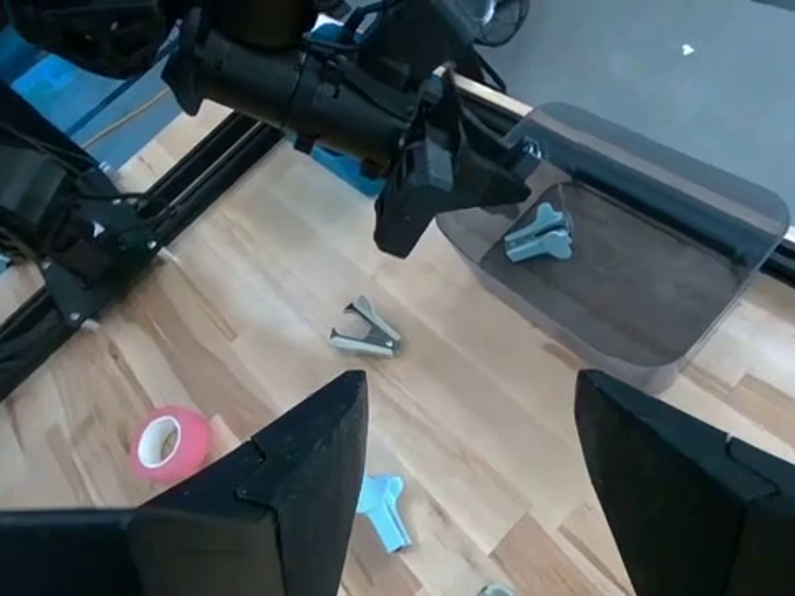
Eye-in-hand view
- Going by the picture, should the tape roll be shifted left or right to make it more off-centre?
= left
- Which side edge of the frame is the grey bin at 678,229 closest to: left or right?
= right
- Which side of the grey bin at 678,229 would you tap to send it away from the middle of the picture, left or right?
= left
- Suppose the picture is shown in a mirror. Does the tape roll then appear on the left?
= no
